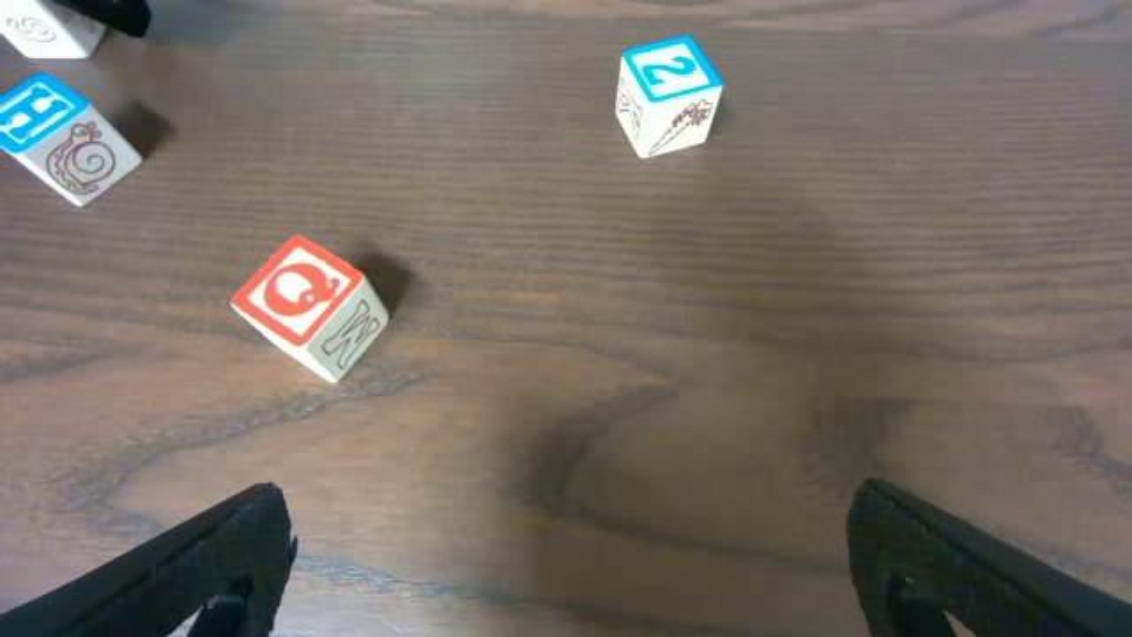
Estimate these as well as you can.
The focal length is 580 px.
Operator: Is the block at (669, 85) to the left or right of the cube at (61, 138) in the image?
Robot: right
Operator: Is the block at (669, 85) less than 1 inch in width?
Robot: no
